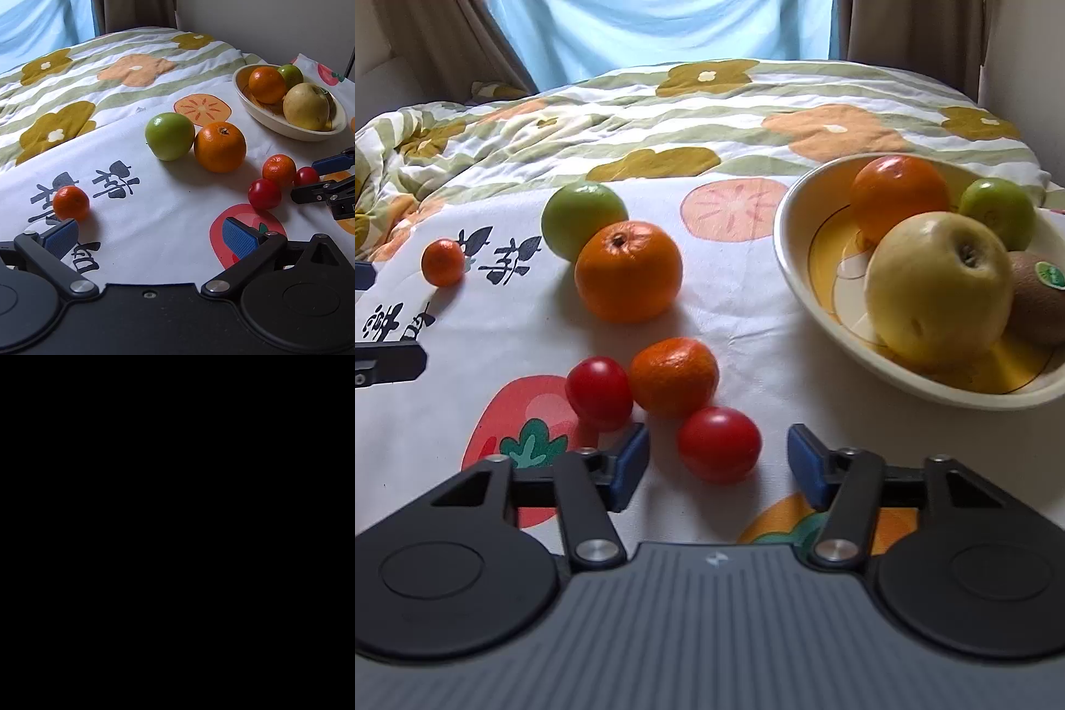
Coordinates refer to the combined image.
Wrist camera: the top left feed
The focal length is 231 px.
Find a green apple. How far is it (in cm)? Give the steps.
Pixel: (169, 136)
Edges: (149, 147), (192, 122)
Size in the image = sqrt((192 - 149)^2 + (147 - 122)^2) = 50 px
Real size ≈ 5.5 cm
Depth = focal length * real size / size in the image = 231 * 5.5 / 50 = 25.4 cm
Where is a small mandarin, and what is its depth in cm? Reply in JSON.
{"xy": [71, 203], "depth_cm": 20.7}
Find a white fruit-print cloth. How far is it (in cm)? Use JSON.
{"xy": [154, 216], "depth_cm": 22.1}
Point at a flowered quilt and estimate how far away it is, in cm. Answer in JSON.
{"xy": [46, 93], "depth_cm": 77.4}
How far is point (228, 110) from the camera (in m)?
0.322
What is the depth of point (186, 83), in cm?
72.7
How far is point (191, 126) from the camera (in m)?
0.244
